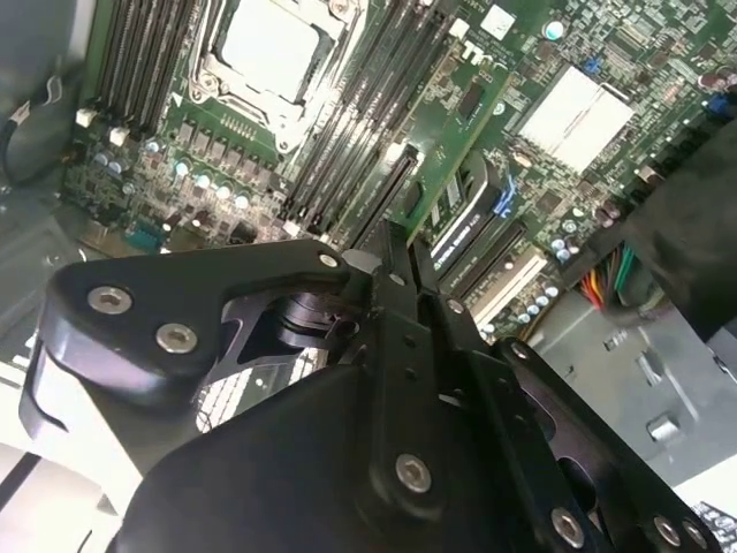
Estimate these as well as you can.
**Question:** What is the distance between the camera and the point at (644, 386) in millimeters? No need to be exact. Spell it out.
**Answer:** two hundred twenty-three millimetres

**Question:** The point at (213, 169) nearer to the lens than the point at (607, 437)? Reply YES or NO.
**Answer:** NO

**Question:** What distance is the point at (386, 237) from the camera at in millimeters? No need to be exact. Spell it out.
**Answer:** one hundred fifty-three millimetres

**Question:** I'd like the distance from the camera to the point at (628, 164). [millimeters] No need to be exact. Spell it out.
**Answer:** two hundred fifty-nine millimetres

**Question:** i need the depth for the point at (618, 316)
[millimeters] No need to be exact. Spell it out.
**Answer:** two hundred forty-one millimetres

**Question:** What distance is the point at (579, 372) from the camera at in millimeters? No need to be exact. Spell it out.
**Answer:** two hundred sixty-seven millimetres

**Question:** Please give distance of the point at (386, 237) from the point at (213, 169). [millimeters] No need to be exact. Spell it out.
**Answer:** one hundred seventy-six millimetres

**Question:** I want to know how far the point at (628, 164) is from the point at (607, 437). [millimeters] No need to be exact. Spell it out.
**Answer:** two hundred ten millimetres

